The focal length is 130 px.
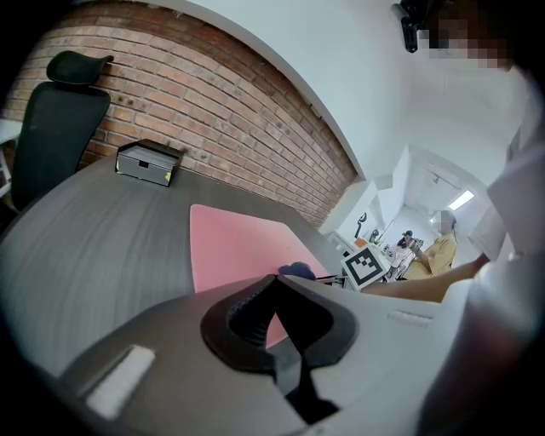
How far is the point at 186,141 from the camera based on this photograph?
1.603 ft

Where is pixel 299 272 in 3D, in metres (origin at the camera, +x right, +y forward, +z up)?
(0.063, 0.305, -0.144)

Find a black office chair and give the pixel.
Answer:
[55,111]

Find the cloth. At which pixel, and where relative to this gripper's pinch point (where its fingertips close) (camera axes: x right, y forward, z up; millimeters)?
(296, 271), offset (49, 196, -89)

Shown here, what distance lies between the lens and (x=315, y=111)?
2.255 ft

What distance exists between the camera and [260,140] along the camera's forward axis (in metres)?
0.660

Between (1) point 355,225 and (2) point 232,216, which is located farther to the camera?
(1) point 355,225

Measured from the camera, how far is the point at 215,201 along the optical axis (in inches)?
18.19

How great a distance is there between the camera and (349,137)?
0.770m

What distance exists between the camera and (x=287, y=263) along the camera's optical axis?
0.377 metres

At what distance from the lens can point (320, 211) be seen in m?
1.368

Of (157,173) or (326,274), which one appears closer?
(157,173)

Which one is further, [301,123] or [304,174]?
[304,174]

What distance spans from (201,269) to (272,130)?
2.448ft

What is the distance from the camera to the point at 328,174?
3.598 ft

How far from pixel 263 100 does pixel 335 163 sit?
0.808m

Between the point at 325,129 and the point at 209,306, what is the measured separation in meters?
1.087

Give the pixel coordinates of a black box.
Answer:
(146, 162)

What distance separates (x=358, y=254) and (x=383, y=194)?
7.771 feet

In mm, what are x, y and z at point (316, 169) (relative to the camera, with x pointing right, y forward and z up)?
(344, 989, 370)
